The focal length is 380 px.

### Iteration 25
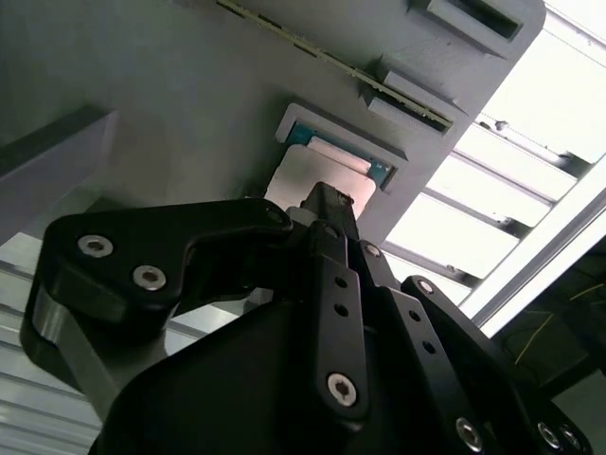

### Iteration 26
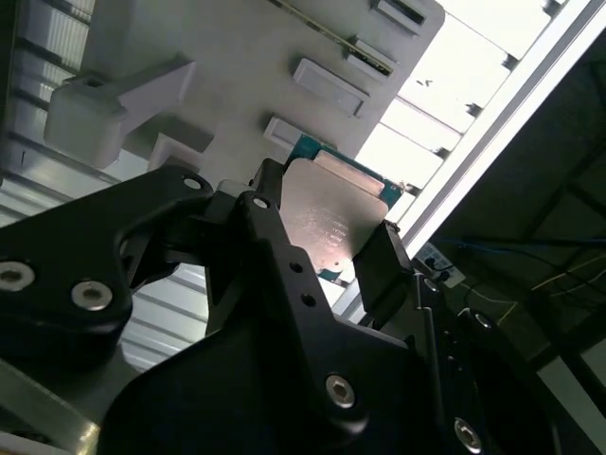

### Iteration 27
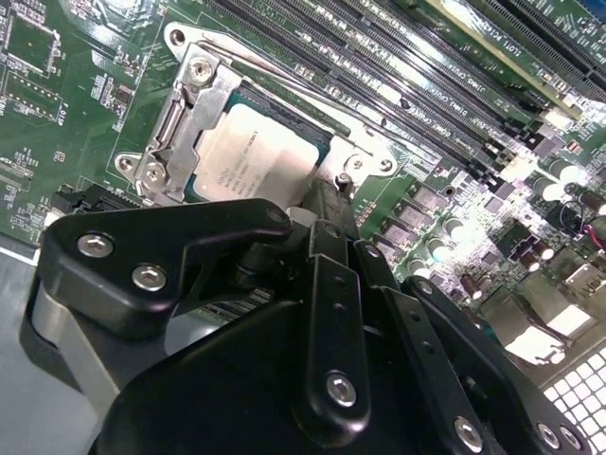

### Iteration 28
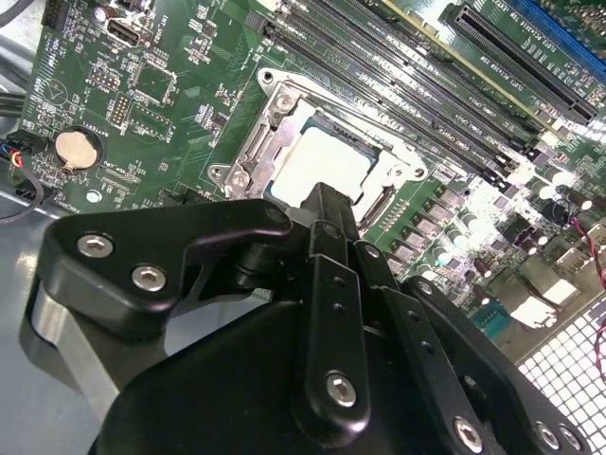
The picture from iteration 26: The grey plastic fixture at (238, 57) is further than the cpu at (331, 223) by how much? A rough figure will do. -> approximately 13 cm
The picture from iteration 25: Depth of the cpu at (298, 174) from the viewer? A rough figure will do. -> approximately 16 cm
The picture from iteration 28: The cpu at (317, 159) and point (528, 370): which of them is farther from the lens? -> point (528, 370)
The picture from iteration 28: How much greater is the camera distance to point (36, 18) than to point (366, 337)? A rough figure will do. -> approximately 9 cm
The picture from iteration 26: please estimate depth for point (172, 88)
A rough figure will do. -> approximately 26 cm
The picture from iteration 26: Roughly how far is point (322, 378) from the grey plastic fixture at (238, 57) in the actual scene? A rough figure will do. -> approximately 26 cm
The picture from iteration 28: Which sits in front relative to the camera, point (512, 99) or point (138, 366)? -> point (138, 366)
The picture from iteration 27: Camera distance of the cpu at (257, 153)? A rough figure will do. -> approximately 15 cm
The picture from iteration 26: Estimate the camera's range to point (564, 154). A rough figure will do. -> approximately 113 cm
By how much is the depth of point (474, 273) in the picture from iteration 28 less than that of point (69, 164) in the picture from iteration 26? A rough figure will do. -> 8 cm
